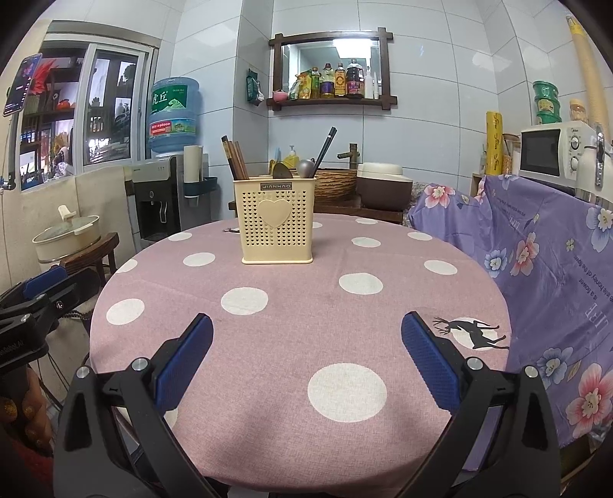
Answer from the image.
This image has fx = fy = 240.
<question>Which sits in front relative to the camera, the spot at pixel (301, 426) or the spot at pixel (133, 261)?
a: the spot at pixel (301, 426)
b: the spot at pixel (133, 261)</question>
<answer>a</answer>
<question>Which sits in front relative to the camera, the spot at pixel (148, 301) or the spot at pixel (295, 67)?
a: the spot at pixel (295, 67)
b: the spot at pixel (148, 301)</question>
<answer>b</answer>
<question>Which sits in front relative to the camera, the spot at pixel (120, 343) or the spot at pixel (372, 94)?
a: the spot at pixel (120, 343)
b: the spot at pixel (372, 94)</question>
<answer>a</answer>
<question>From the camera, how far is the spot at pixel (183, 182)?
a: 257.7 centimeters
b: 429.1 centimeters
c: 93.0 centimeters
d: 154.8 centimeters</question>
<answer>c</answer>
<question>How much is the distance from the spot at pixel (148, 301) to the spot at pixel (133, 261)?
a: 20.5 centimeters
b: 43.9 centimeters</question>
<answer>a</answer>
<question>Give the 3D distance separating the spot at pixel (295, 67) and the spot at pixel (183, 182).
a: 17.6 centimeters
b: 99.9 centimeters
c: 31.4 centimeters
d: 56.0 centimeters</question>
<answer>b</answer>
